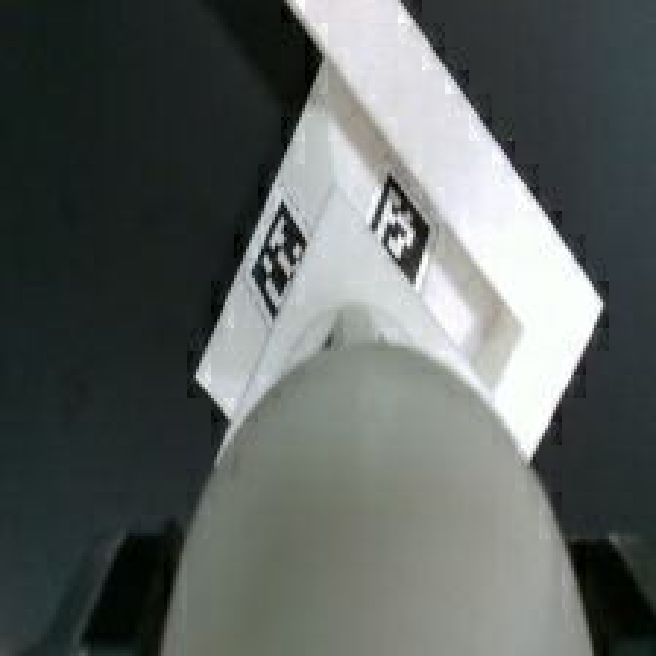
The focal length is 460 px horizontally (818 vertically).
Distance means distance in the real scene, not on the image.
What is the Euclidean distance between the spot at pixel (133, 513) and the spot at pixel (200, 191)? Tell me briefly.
Best guess: 0.086 metres.

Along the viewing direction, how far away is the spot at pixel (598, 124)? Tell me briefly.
Around 0.182 metres.

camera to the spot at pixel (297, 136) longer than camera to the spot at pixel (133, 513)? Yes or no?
No.

